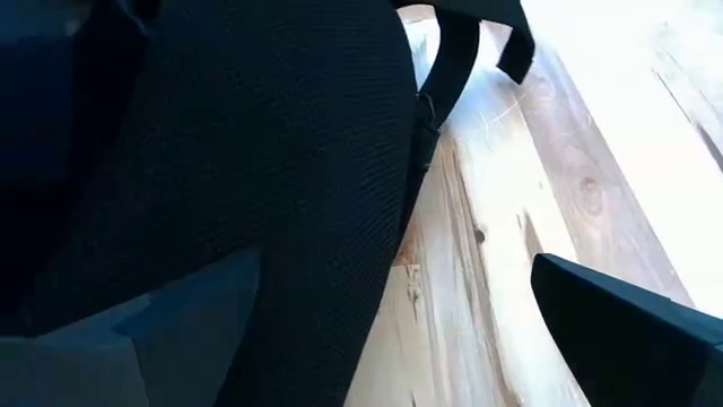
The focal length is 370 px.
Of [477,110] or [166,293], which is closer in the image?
[166,293]

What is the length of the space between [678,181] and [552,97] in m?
0.100

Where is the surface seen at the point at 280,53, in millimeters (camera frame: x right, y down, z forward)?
(-27, -49, 115)

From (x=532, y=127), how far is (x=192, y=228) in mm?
244

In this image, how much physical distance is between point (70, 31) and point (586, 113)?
29.1cm

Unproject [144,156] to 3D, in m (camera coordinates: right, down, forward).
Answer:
(-0.059, -0.014, 0.097)

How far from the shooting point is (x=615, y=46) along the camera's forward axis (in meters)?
0.294

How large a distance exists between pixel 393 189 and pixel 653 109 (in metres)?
0.227

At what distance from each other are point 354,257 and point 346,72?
66mm

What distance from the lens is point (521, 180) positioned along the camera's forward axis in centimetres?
24.2

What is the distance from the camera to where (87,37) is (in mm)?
83

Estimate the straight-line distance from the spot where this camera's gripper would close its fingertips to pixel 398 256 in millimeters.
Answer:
120

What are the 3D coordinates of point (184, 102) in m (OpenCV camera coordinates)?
(-0.050, -0.029, 0.101)

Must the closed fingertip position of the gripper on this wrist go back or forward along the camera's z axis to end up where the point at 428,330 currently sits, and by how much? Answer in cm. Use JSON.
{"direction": "forward", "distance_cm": 9.0}

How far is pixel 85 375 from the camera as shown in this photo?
0.158 ft

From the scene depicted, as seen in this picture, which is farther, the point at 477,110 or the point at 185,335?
the point at 477,110

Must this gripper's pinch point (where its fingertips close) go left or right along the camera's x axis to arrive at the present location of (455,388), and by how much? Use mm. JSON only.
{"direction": "right", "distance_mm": 36}

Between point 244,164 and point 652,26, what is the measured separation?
1.181 ft

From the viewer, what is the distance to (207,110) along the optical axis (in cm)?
10.4

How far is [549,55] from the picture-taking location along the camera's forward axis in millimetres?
303

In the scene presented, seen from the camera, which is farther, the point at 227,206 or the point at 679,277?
the point at 679,277

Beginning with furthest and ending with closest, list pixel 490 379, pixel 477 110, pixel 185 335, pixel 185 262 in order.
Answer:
pixel 477 110 → pixel 490 379 → pixel 185 262 → pixel 185 335

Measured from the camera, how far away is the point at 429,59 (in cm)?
32.0

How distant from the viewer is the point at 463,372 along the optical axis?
18.5cm

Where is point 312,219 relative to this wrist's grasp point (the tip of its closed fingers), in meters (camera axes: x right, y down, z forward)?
(-0.027, -0.015, 0.011)

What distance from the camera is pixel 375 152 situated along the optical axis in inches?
5.47

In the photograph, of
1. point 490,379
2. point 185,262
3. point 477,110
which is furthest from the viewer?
point 477,110
